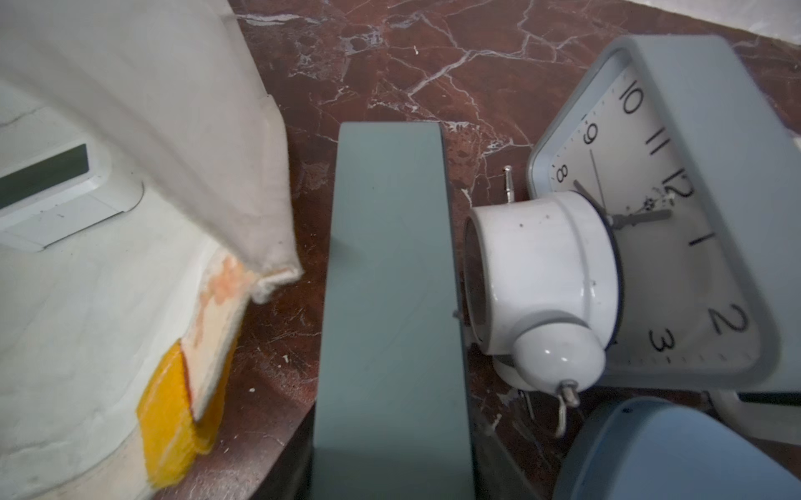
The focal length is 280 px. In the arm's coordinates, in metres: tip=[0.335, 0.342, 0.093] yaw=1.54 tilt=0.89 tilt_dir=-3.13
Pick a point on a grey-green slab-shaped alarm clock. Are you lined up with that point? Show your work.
Grey-green slab-shaped alarm clock: pixel (385, 281)
Going straight down, the gripper lands at: (392, 411)
Offset right in the image ≈ -0.001 m
Offset up in the image ≈ 0.035 m
Image right, in the arm's axes = (cos(yaw), sin(yaw)) = (cos(1.54), sin(1.54)) = (0.031, 1.000)
Image up, in the arm's axes = (-sin(yaw), cos(yaw)) = (-1.000, 0.031)
Move = offset right · image right + offset up · image up = -0.001 · (0.031, 1.000) + 0.035 · (-1.000, 0.031) = (-0.035, 0.000) m
Target = tip + move = (0.335, 0.342) + (-0.035, 0.000) = (0.300, 0.342) m
Distance to move = √((-0.035)² + 0.000²) = 0.035 m
Lined up (within 0.02 m)? 0.035 ≥ 0.02, so no
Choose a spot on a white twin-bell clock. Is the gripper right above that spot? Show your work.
White twin-bell clock: pixel (541, 277)
Going straight down, the gripper lands at: (392, 411)
Offset right in the image ≈ 0.062 m
Offset up in the image ≈ 0.046 m
Image right, in the arm's axes = (cos(yaw), sin(yaw)) = (cos(1.54), sin(1.54)) = (0.031, 1.000)
Image up, in the arm's axes = (-sin(yaw), cos(yaw)) = (-1.000, 0.031)
Move = offset right · image right + offset up · image up = 0.062 · (0.031, 1.000) + 0.046 · (-1.000, 0.031) = (-0.044, 0.063) m
Target = tip + move = (0.335, 0.342) + (-0.044, 0.063) = (0.291, 0.405) m
Distance to move = √((-0.044)² + 0.063²) = 0.077 m
Lined up (within 0.02 m)? 0.077 ≥ 0.02, so no
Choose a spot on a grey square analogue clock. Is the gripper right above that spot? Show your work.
Grey square analogue clock: pixel (650, 208)
Going straight down, the gripper lands at: (392, 411)
Offset right in the image ≈ 0.116 m
Offset up in the image ≈ 0.077 m
Image right, in the arm's axes = (cos(yaw), sin(yaw)) = (cos(1.54), sin(1.54)) = (0.031, 1.000)
Image up, in the arm's axes = (-sin(yaw), cos(yaw)) = (-1.000, 0.031)
Move = offset right · image right + offset up · image up = 0.116 · (0.031, 1.000) + 0.077 · (-1.000, 0.031) = (-0.073, 0.118) m
Target = tip + move = (0.335, 0.342) + (-0.073, 0.118) = (0.262, 0.460) m
Distance to move = √((-0.073)² + 0.118²) = 0.139 m
Lined up (within 0.02 m)? 0.139 ≥ 0.02, so no
